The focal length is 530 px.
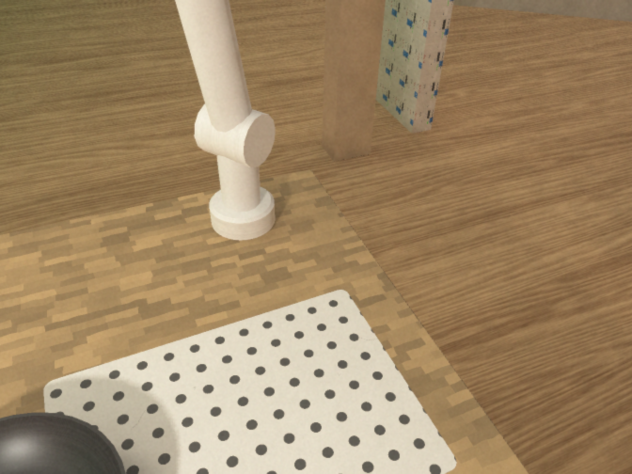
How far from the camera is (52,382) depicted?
0.51 metres

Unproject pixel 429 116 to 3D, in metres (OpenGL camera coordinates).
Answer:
(0.454, 0.485, -2.114)

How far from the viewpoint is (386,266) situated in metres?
1.55

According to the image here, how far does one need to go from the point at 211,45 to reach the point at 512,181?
5.277 ft

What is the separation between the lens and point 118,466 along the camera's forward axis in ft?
1.35

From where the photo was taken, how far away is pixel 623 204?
180.4cm

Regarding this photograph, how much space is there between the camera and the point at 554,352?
1.32 m

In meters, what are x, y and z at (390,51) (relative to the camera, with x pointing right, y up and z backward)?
(0.301, 0.750, -2.132)

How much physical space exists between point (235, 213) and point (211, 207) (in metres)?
0.04

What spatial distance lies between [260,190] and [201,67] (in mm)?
203

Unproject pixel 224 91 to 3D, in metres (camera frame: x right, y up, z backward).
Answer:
(-0.092, 0.147, -0.543)

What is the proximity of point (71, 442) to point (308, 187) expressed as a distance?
438mm

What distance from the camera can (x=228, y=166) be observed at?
617mm

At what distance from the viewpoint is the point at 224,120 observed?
0.57 meters

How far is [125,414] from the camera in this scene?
0.49m

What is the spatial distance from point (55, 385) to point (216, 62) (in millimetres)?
341

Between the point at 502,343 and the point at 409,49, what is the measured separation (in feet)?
3.90

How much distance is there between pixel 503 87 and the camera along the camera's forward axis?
248.5 cm
